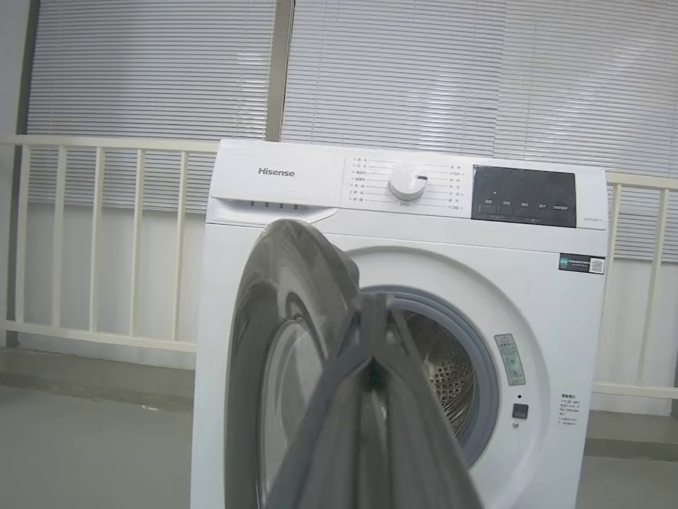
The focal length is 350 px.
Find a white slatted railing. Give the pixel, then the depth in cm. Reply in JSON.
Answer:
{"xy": [96, 240], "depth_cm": 120.1}

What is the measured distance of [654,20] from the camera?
1.022 meters

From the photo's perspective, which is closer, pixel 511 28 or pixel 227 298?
pixel 227 298

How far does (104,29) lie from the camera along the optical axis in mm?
1282

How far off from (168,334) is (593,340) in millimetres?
1229

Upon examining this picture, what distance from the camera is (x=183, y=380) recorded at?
4.139 ft

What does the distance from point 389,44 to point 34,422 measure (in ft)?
5.473

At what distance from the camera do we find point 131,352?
132.5cm

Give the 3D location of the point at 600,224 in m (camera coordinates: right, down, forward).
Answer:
(0.376, -0.043, 0.458)

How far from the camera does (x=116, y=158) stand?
123.6 cm

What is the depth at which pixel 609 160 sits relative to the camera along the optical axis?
108.1 centimetres

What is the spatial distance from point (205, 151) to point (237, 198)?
0.735 metres

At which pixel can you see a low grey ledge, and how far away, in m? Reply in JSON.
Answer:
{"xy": [75, 375], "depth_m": 1.248}

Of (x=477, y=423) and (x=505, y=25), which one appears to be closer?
(x=477, y=423)

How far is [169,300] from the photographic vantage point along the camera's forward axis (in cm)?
122.5

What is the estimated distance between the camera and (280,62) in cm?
120.9

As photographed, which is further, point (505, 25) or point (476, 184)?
point (505, 25)

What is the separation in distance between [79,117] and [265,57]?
72.7cm

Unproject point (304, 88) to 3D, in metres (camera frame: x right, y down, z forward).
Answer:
(-0.122, -0.586, 1.208)
